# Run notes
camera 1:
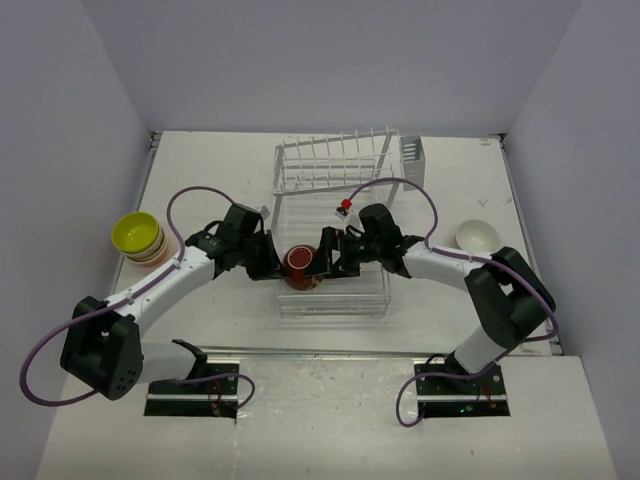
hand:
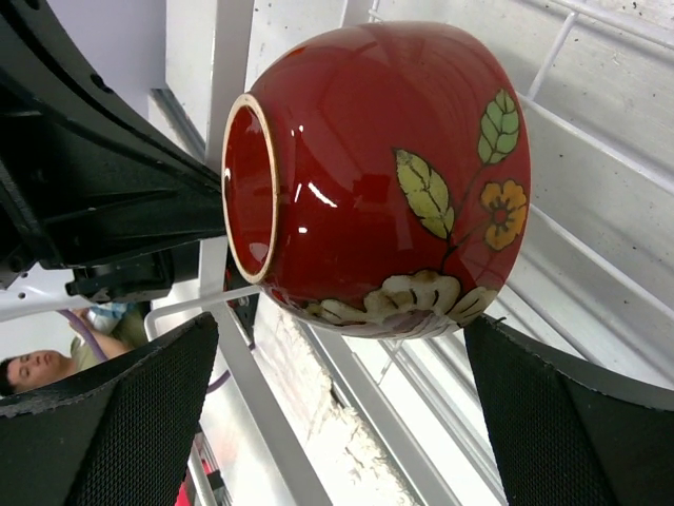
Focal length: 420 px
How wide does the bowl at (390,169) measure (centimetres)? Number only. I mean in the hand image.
9.4
